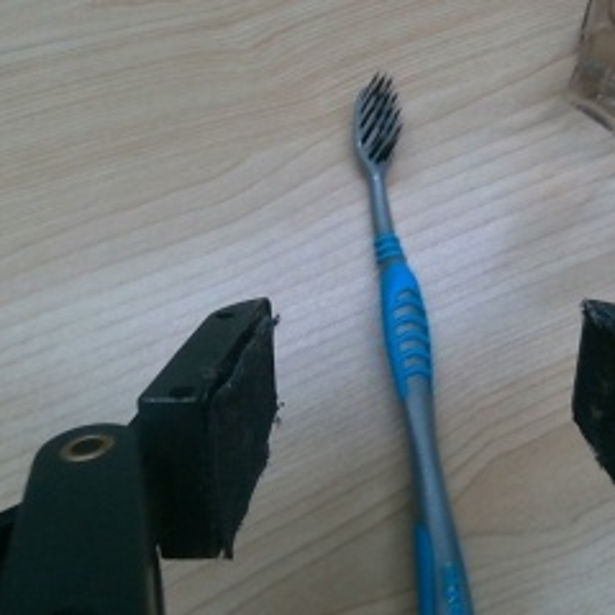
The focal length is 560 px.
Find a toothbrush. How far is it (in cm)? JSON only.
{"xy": [439, 562], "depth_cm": 13.1}
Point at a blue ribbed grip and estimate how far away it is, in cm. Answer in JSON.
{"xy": [406, 326], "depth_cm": 15.1}
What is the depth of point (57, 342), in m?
0.163
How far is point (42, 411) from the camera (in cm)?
15.5
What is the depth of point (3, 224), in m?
0.178
